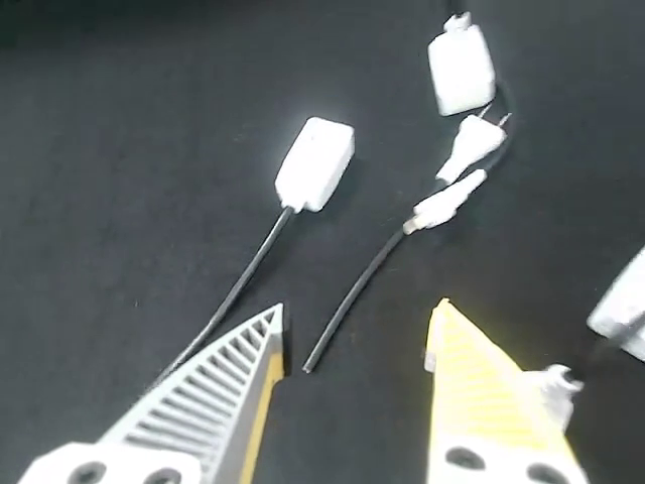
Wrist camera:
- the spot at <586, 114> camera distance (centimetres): 25.1
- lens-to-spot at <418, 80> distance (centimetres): 27.5
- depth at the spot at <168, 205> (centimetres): 26.2
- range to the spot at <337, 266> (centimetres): 23.4
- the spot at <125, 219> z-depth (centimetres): 26.2
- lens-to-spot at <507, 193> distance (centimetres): 23.8
